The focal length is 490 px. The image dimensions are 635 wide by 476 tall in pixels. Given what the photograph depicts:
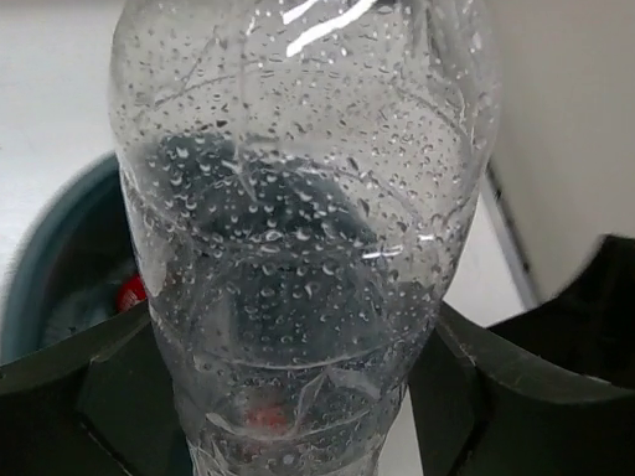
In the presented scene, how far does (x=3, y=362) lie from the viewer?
234 mm

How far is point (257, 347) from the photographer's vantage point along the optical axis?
9.1 centimetres

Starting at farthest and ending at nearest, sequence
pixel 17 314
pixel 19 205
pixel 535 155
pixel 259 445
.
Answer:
pixel 535 155 > pixel 19 205 > pixel 17 314 > pixel 259 445

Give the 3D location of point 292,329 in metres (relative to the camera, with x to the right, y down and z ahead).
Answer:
(-0.005, 0.017, 0.090)

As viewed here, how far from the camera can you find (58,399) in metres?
0.072

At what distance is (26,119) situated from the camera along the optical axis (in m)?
0.478

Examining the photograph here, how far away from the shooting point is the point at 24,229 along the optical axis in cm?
45.6

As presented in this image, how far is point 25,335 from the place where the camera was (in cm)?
24.1

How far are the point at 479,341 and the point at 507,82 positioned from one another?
776mm

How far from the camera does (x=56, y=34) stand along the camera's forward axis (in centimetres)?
51.1

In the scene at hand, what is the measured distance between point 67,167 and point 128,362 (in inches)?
17.85

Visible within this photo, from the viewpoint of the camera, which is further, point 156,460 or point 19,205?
point 19,205

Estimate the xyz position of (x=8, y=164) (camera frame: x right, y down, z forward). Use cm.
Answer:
(-29.8, -7.1, 46.2)

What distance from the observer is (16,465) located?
0.206ft

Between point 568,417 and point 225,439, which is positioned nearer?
point 568,417

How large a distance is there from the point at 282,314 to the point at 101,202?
9.06 inches

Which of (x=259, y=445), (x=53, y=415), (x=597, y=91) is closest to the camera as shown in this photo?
(x=53, y=415)

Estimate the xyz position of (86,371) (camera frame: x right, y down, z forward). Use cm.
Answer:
(-3.9, 2.2, 8.1)

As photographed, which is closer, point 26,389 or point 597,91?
point 26,389

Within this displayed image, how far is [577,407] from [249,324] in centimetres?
5.6

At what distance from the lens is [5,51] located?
483 millimetres

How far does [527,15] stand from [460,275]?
0.398 meters

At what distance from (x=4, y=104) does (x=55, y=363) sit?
49.4 cm
